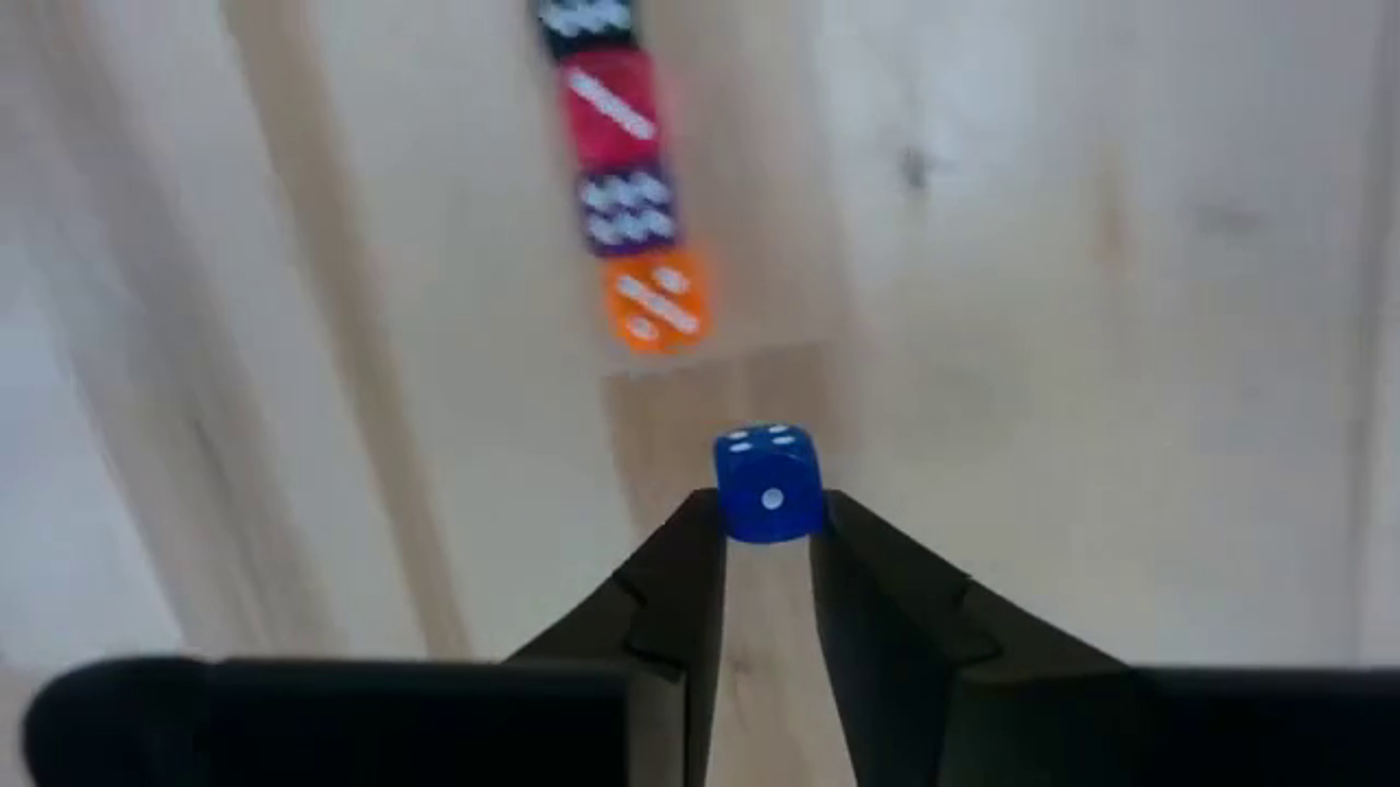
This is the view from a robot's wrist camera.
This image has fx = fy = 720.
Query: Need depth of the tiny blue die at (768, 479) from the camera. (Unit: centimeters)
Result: 9.8
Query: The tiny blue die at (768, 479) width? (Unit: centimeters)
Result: 1.4
